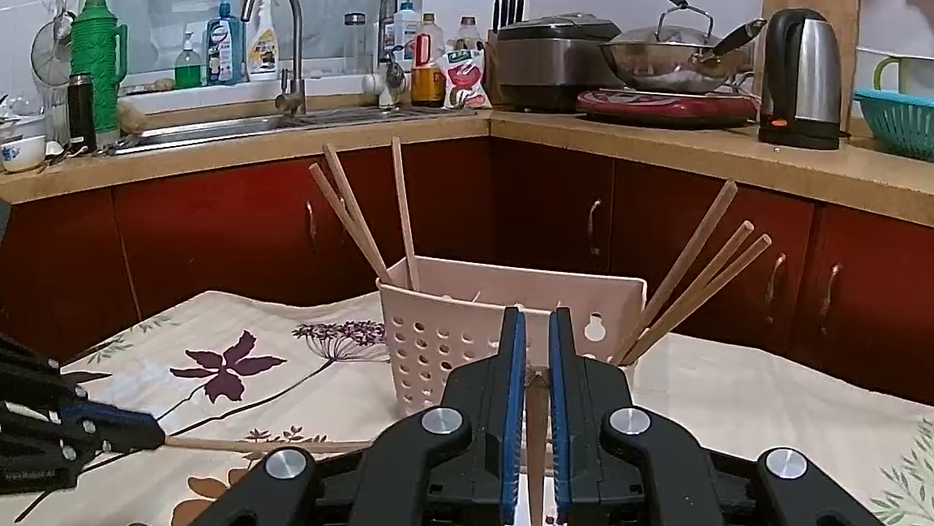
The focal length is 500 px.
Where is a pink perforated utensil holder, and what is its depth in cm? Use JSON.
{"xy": [439, 326], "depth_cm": 32.9}
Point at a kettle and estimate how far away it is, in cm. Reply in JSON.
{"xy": [800, 73], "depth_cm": 70.4}
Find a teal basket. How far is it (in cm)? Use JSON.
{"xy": [922, 128], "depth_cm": 65.9}
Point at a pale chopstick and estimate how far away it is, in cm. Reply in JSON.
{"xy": [705, 230], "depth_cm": 26.5}
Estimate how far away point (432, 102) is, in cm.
137.3
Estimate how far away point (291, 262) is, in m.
0.852
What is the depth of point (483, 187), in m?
1.127
